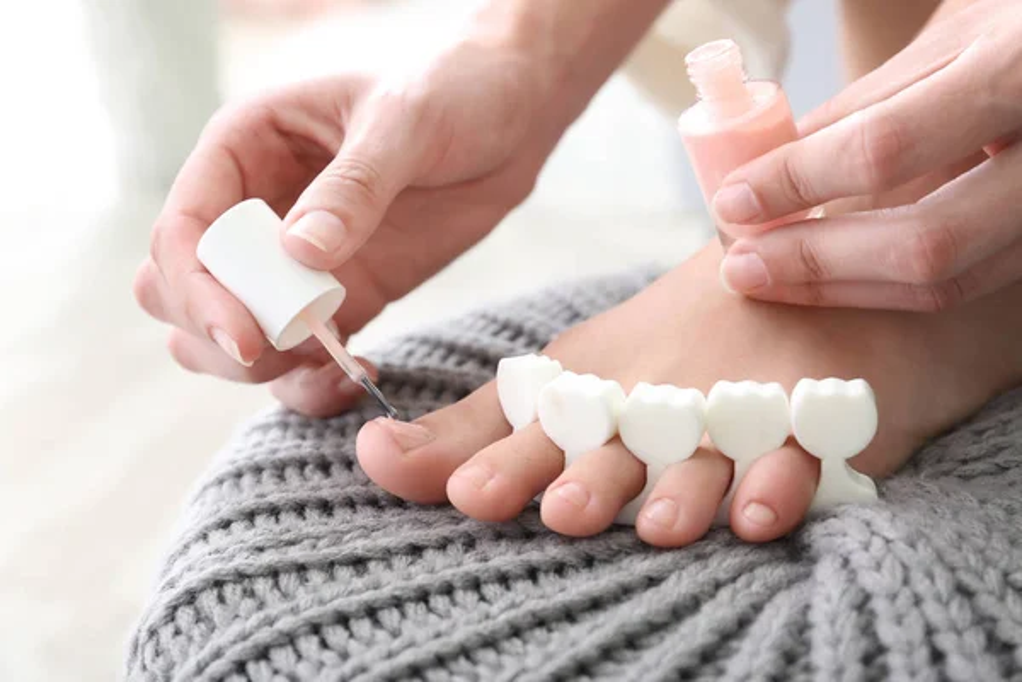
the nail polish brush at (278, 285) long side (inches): 2.4
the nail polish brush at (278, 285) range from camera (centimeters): 41.3
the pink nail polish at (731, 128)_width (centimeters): 2.6
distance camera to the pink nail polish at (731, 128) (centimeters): 41.2
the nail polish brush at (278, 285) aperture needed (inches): 0.6
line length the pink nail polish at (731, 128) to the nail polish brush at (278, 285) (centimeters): 10.8
